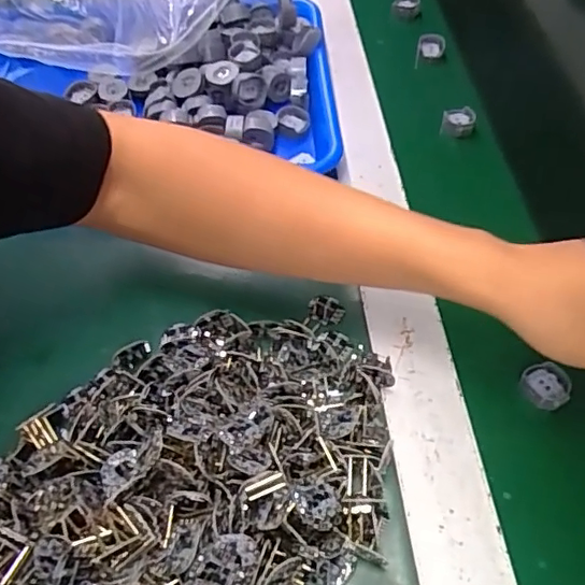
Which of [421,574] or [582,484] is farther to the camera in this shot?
[582,484]

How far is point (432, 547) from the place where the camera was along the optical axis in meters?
0.326

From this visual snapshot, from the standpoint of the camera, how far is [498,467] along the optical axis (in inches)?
14.33

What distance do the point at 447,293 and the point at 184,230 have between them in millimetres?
157

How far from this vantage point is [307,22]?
564 mm

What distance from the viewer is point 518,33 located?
127.3cm

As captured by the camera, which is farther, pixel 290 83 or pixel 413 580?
pixel 290 83

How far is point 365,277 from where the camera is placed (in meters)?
0.356

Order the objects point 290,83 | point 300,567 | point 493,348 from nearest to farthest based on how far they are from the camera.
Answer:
1. point 300,567
2. point 493,348
3. point 290,83

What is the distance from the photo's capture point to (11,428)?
0.366 m

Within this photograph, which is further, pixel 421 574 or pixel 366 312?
pixel 366 312

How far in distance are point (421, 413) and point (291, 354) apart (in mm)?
87

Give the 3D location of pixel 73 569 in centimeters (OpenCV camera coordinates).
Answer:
(-10.3, 13.1, 28.9)

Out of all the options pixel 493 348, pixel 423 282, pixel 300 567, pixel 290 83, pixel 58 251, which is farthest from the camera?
pixel 290 83

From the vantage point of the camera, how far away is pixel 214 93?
0.509m

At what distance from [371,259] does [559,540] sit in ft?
0.616

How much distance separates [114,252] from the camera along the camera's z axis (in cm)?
47.9

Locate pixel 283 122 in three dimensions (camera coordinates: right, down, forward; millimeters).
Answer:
(-8, -143, 514)

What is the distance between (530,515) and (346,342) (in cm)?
14.7

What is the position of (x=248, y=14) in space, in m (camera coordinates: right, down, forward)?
(-0.041, -0.261, 0.573)

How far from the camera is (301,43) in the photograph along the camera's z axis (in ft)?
1.808

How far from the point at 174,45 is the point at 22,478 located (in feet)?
1.128

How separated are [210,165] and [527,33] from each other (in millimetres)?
1157
